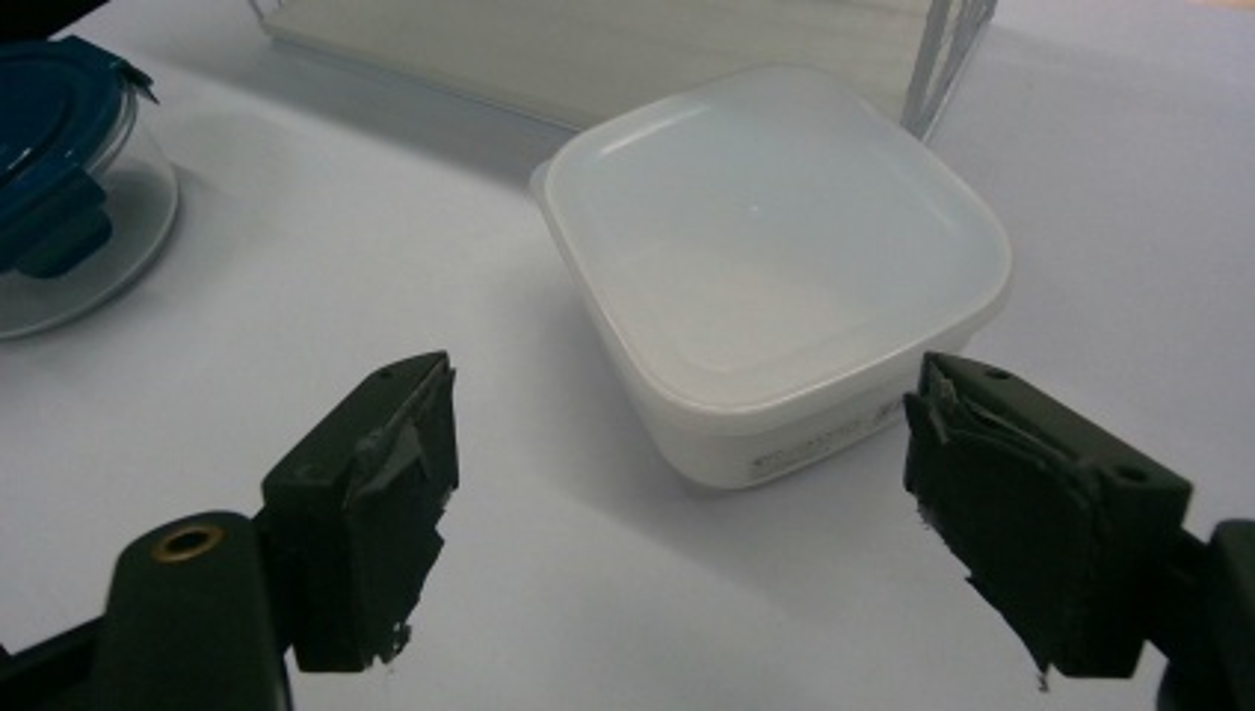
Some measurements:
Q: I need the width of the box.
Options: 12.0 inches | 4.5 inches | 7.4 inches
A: 4.5 inches
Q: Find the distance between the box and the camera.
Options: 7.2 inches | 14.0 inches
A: 7.2 inches
